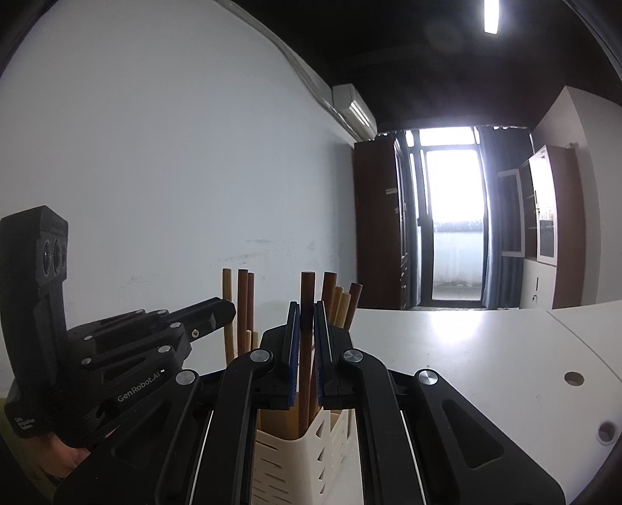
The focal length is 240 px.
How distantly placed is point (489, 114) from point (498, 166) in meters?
0.599

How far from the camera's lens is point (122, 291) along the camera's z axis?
0.457 meters

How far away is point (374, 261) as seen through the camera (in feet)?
6.232

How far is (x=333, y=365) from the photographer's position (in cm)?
7.7

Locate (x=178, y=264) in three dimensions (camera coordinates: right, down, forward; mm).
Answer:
(-381, 28, 617)

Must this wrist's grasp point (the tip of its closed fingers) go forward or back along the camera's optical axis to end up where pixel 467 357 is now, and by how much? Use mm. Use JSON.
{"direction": "forward", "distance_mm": 259}

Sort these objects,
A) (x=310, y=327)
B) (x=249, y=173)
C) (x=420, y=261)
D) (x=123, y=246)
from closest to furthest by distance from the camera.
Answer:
(x=310, y=327) < (x=123, y=246) < (x=249, y=173) < (x=420, y=261)

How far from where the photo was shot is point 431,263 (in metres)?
2.455

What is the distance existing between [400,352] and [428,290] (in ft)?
7.598

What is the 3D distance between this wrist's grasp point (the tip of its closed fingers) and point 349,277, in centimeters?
170.3

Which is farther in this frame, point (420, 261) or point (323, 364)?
point (420, 261)

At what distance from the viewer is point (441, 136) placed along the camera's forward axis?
2.238 m

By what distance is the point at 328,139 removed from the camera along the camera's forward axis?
4.905ft

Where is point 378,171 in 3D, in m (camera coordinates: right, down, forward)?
(0.558, -0.683, 1.815)

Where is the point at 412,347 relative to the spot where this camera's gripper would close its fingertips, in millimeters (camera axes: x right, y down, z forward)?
(242, 184, 370)

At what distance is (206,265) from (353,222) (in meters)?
1.384

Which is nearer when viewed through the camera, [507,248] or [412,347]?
[412,347]

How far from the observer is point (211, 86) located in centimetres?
65.2

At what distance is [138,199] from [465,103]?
111.80 inches

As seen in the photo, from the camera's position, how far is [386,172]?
5.867 ft

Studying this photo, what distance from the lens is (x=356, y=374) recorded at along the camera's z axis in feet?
0.229

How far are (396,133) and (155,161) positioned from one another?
2.631 m

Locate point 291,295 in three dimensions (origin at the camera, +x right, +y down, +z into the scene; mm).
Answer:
(-88, 193, 1130)

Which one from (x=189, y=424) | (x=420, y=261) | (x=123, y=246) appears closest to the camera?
(x=189, y=424)

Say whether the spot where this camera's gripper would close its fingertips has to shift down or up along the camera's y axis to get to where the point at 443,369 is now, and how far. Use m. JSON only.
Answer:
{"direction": "down", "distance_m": 0.188}

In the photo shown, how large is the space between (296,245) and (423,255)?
188.1cm

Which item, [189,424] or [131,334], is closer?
[189,424]
